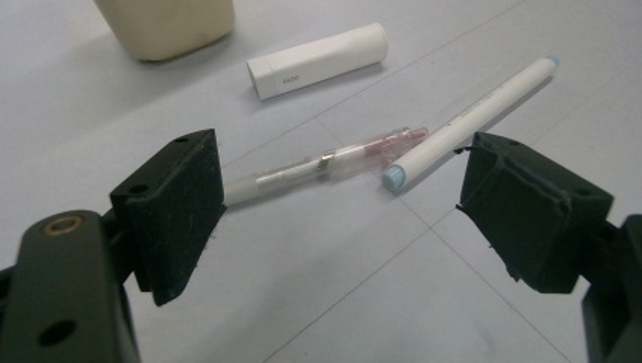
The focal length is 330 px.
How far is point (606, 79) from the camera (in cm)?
20.9
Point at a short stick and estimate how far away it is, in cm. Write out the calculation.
Location: (318, 61)
Edges: (251, 81), (386, 41)
Size in pixels = sqrt((386 - 251)^2 + (81 - 41)^2) = 141 px
Physical size ≈ 8.8 cm
Depth = focal length * physical size / size in pixels = 330 * 8.8 / 141 = 20.6 cm
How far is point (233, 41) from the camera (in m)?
0.24
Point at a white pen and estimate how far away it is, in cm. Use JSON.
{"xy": [468, 114], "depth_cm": 18.1}
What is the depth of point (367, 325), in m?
0.13
